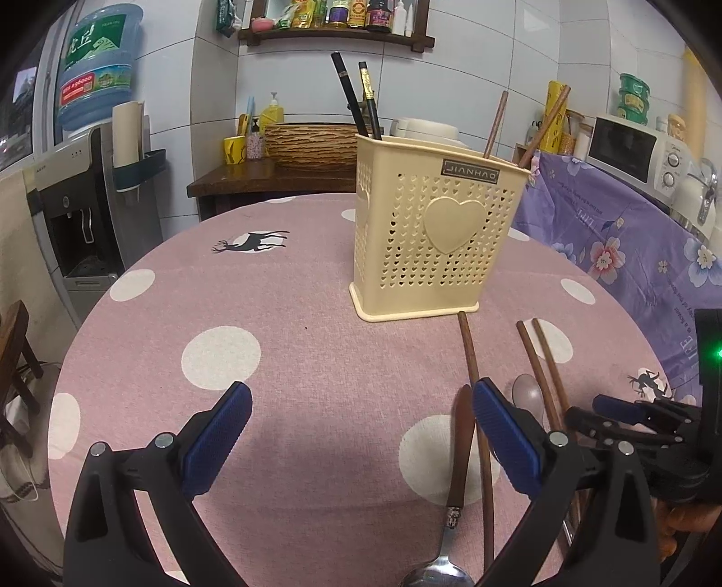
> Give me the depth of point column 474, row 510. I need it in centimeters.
12.3 cm
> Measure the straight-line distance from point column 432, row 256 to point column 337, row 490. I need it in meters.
0.186 m
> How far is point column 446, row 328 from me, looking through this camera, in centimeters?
25.4 cm
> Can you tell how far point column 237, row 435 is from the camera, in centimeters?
9.0 cm
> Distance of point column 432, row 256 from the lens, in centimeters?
22.2 cm
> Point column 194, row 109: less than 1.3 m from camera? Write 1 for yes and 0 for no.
1
